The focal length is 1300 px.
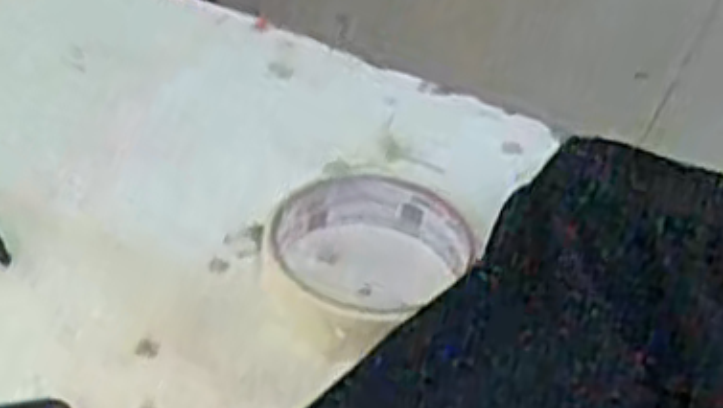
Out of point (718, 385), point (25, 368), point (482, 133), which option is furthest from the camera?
point (482, 133)

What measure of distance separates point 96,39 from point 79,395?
9.45 inches

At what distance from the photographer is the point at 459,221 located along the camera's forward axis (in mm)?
537

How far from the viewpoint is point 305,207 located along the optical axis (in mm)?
544

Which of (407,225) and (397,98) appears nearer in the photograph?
(407,225)

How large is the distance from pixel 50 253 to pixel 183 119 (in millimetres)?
122

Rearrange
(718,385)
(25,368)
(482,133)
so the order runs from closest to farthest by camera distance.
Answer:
(25,368)
(718,385)
(482,133)

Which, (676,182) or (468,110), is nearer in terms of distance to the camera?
(676,182)

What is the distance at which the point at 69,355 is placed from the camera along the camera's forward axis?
19.26 inches

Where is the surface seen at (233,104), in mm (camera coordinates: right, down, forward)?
(-63, -49, 634)

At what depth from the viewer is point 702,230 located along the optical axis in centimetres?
54.1

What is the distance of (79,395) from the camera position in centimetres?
47.4

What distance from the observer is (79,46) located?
65.0cm

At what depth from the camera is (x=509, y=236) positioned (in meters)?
0.53

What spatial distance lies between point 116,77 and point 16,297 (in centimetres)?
17.1

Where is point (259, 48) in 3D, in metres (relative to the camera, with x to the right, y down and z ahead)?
(-0.052, -0.079, 0.657)

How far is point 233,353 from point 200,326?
0.02m

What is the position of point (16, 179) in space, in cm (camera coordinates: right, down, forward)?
(-15.5, -1.1, 57.1)

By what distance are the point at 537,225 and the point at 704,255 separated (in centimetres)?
6.7

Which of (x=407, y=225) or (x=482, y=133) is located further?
(x=482, y=133)

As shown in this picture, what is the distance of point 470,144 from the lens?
609 mm

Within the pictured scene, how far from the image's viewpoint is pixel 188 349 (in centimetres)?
49.6
